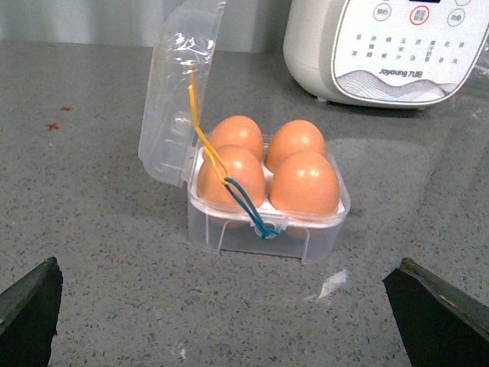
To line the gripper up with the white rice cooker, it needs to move 0.19 m right.
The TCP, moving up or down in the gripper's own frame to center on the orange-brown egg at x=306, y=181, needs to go 0.04 m down.
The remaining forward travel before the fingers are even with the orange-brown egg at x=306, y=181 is 0.12 m.
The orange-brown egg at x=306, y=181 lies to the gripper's right.
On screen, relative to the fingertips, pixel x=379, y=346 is lower.
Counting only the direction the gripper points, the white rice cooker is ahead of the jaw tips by 0.35 m.
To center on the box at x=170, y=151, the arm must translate left.
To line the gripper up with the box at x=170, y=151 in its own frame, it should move 0.02 m left and 0.03 m down.
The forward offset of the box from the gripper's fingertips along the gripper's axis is 0.14 m.
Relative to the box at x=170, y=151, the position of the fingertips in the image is lower.
